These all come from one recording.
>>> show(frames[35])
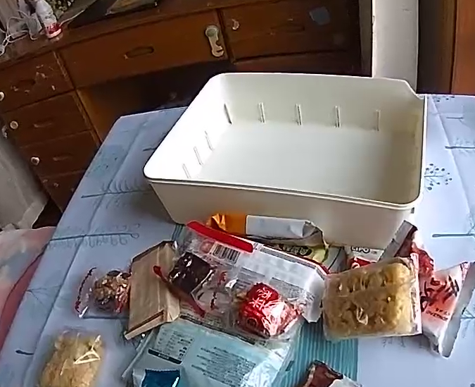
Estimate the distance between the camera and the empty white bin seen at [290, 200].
I'd say 0.432 m.
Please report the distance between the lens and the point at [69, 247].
Roughly 0.572 m.
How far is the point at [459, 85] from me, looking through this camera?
Around 0.796 m.
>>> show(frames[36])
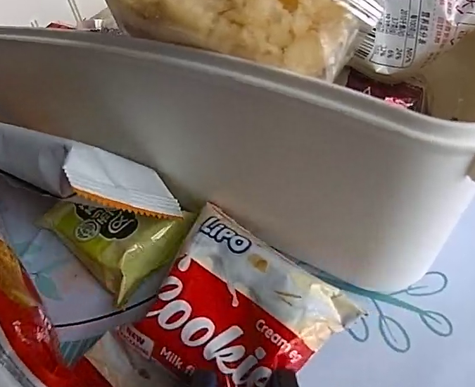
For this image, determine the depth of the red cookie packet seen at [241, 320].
About 0.132 m from the camera.
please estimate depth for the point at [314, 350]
Estimated at 0.129 m.
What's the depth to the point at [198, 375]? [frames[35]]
The point at [198, 375] sits about 0.364 m away.
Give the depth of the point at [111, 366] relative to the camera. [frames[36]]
Around 0.133 m.
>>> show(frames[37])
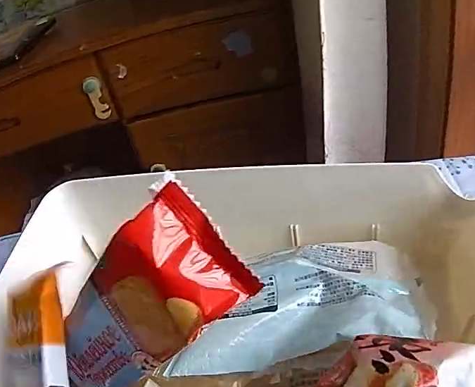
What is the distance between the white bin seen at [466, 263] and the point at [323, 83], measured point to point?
About 0.347 m, straight-line.
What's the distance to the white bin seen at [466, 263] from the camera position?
About 0.256 m.
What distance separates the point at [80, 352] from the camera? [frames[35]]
Roughly 0.414 m.
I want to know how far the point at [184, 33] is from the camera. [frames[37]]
Estimated at 0.723 m.
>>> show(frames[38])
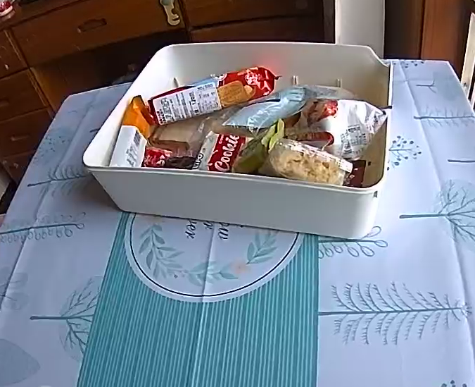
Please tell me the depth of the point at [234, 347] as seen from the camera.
0.371 m from the camera.
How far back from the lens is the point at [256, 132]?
Maybe 0.490 m.
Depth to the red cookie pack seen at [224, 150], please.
About 0.472 m from the camera.
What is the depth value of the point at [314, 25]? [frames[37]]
0.517 m or so.
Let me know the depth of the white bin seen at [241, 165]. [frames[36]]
The depth is 0.135 m.
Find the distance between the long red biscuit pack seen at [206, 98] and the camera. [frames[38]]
It's 0.525 m away.
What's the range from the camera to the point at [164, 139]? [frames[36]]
Approximately 0.147 m.
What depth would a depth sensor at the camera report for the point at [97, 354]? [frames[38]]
0.390 m from the camera.
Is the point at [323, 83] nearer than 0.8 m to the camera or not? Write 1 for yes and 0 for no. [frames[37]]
1
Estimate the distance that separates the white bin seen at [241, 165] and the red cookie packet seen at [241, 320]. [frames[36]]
Around 0.049 m, point to point.
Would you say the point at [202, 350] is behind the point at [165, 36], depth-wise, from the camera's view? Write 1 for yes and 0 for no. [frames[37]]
0
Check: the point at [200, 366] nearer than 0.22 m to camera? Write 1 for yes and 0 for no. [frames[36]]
1
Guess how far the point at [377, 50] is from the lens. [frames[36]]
Depth: 0.138 m.
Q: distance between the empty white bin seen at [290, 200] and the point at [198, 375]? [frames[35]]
About 0.193 m, straight-line.
